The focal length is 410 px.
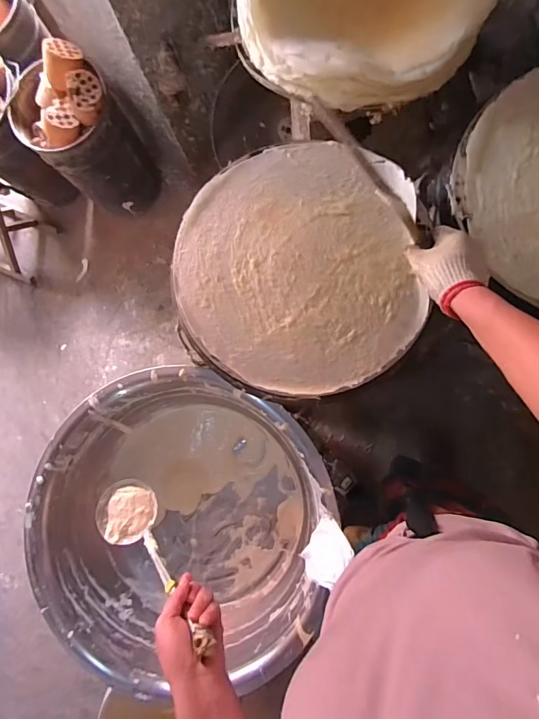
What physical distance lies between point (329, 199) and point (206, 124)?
3.383 feet

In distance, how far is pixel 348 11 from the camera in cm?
63.1

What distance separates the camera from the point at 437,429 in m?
1.399

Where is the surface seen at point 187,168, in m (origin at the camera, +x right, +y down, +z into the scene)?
(-0.320, -0.745, 1.608)

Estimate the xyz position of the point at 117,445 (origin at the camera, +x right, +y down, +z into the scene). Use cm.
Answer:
(-34.1, 19.3, 92.4)

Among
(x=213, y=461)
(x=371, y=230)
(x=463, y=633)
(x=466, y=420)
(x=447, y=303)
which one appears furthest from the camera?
(x=466, y=420)

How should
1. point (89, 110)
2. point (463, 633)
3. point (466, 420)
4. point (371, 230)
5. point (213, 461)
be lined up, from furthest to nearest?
1. point (466, 420)
2. point (89, 110)
3. point (213, 461)
4. point (371, 230)
5. point (463, 633)

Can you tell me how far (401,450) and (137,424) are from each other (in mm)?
929

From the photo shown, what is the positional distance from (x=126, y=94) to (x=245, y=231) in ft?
3.585

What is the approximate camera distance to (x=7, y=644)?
1498mm

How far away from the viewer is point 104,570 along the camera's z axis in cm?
85.0

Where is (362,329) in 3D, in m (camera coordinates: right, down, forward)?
(0.135, -0.044, 0.600)

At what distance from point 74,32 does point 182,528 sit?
1.393m

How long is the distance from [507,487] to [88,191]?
5.612ft

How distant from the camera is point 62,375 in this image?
1.583 m

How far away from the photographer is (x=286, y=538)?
2.831ft

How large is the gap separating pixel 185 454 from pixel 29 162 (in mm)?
1288

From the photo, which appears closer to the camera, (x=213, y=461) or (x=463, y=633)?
(x=463, y=633)

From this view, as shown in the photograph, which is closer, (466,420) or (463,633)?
(463,633)

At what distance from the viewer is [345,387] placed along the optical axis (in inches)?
23.31

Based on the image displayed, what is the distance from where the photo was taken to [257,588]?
2.794 feet

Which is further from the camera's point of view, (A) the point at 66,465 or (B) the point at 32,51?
(B) the point at 32,51

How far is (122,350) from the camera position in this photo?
156.9 cm
